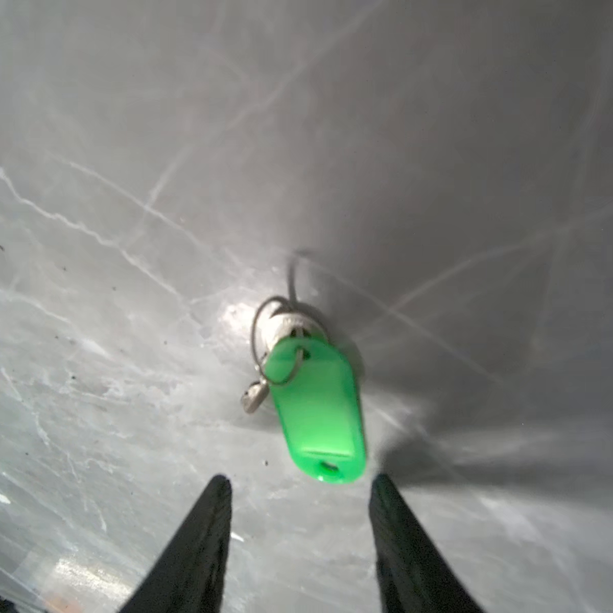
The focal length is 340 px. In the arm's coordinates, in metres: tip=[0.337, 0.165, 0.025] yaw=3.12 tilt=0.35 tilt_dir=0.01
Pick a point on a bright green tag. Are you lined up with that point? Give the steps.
Bright green tag: at (319, 414)
Where the gripper would land: (301, 472)
Offset right in the picture ≈ 0.005 m
Offset up in the picture ≈ 0.023 m
Picture right, in the arm's axes = (cos(yaw), sin(yaw)) = (cos(3.12), sin(3.12)) = (-1.000, 0.022)
Picture up, in the arm's axes = (-sin(yaw), cos(yaw)) = (-0.022, -1.000)
Move = offset right · picture right + offset up · picture up = 0.005 · (-1.000, 0.022) + 0.023 · (-0.022, -1.000) = (-0.006, -0.023) m
New position = tip + move = (0.337, 0.165) + (-0.006, -0.023) = (0.331, 0.142) m
Distance to move = √((-0.006)² + (-0.023)²) = 0.024 m
Lined up (within 0.02 m)? 0.024 ≥ 0.02, so no
